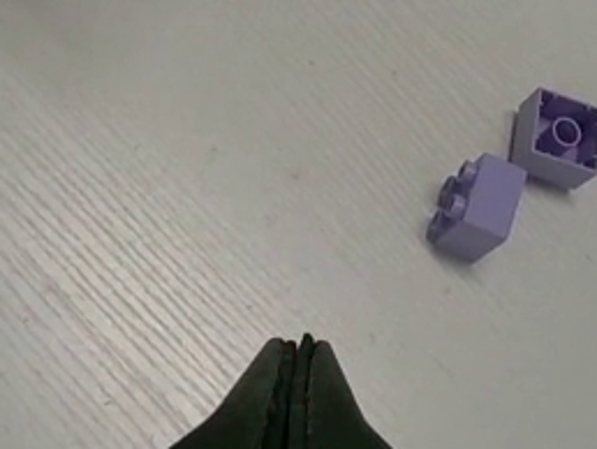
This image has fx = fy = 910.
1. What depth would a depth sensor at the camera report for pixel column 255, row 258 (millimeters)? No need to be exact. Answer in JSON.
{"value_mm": 349}
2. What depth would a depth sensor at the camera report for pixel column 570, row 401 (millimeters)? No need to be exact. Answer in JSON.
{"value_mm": 361}
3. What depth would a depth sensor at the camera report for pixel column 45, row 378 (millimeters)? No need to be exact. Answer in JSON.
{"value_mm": 316}
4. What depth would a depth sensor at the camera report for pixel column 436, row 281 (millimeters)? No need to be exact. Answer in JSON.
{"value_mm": 364}
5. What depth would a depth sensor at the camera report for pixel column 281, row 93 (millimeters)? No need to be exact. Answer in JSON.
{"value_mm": 375}
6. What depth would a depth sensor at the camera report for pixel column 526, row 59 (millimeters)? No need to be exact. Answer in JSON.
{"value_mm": 411}
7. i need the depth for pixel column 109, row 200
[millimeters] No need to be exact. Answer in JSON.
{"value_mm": 343}
